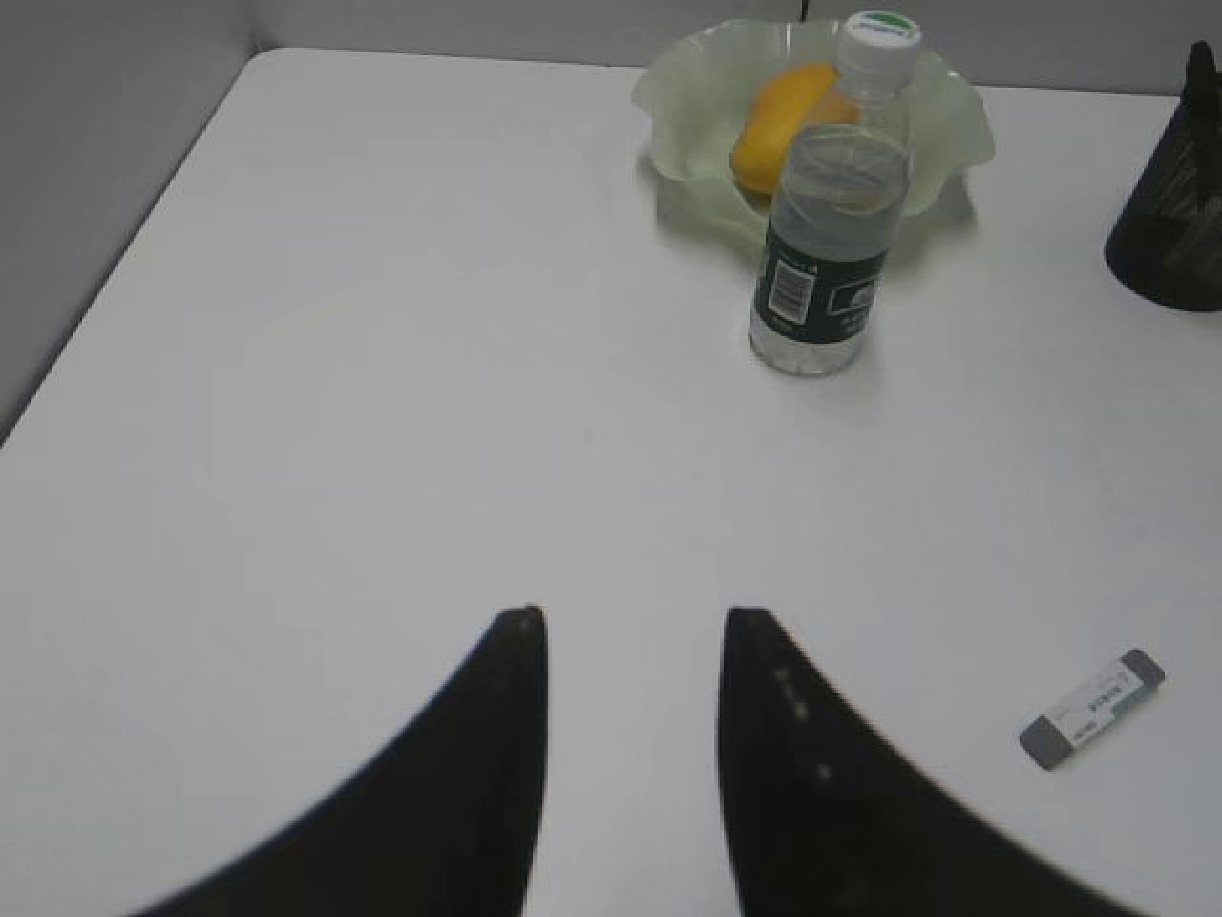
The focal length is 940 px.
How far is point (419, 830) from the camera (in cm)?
7.1
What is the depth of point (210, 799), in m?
0.339
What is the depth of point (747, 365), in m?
0.491
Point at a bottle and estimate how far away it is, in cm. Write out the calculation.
Position in the image: (842, 190)
Edges: (782, 175), (901, 210)
Span in pixels = sqrt((901 - 782)^2 + (210 - 175)^2) = 124 px
Physical span: about 5.5 cm
Distance from the camera = focal length * physical span / span in pixels = 940 * 5.5 / 124 = 41.7 cm
